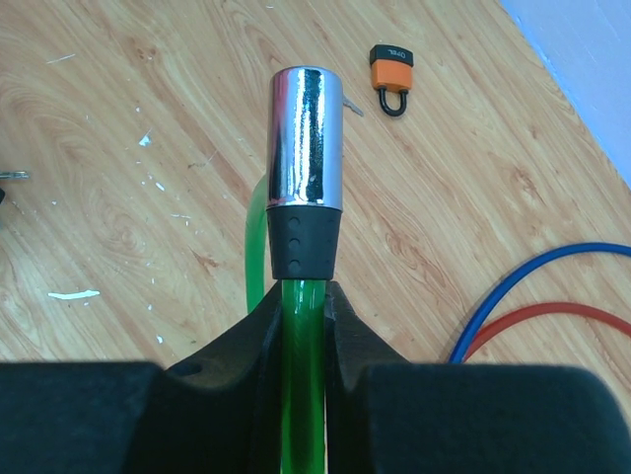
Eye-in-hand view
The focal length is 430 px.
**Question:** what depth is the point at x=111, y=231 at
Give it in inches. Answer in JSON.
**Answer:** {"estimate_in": 13.4}

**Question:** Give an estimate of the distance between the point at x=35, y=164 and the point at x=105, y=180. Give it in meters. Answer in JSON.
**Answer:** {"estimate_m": 0.051}

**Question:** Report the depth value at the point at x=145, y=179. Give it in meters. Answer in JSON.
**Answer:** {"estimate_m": 0.357}

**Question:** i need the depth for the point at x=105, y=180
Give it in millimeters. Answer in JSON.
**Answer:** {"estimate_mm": 347}

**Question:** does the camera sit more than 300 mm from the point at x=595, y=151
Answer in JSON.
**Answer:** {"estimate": true}

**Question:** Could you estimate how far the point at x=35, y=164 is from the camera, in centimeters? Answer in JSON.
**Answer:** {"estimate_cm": 33.3}

